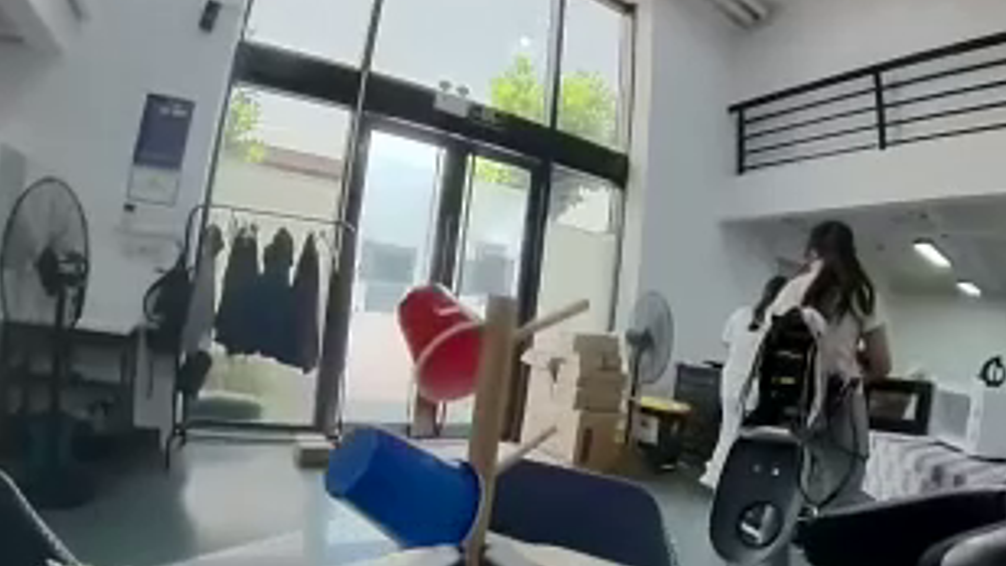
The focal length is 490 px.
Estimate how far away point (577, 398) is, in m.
3.38
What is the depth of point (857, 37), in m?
3.66
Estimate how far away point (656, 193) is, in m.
4.34
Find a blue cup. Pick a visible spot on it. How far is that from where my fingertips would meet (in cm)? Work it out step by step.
Where the fingertips would meet: at (507, 533), depth: about 11.0 cm
Blue cup: at (424, 502), depth: about 27.5 cm
Ahead = object depth - fingertip depth = 27.5 - 11.0 = 16.5 cm
Right of the fingertips: about -3.6 cm
Down from the fingertips: about 6.1 cm
Total distance = sqrt(ahead^2 + right^2 + down^2) = sqrt(16.5^2 + (-3.6)^2 + 6.1^2) = 18.0 cm
